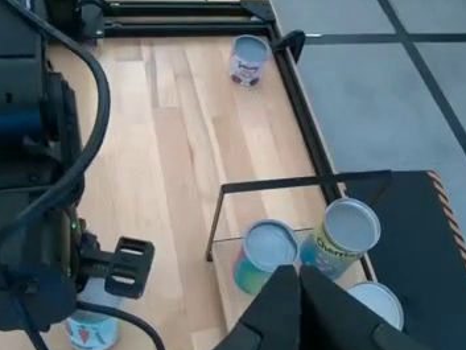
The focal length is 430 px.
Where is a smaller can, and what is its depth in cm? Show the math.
Position in the image: (248, 54)
Edges: (249, 36), (249, 85)
Size in the image = 85 - 36 = 49 px
True size ≈ 8.3 cm
Depth = focal length × true size / size in the image = 430 × 8.3 / 49 = 72.8 cm
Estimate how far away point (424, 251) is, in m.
1.67
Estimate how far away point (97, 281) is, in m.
0.39
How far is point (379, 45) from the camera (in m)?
2.27
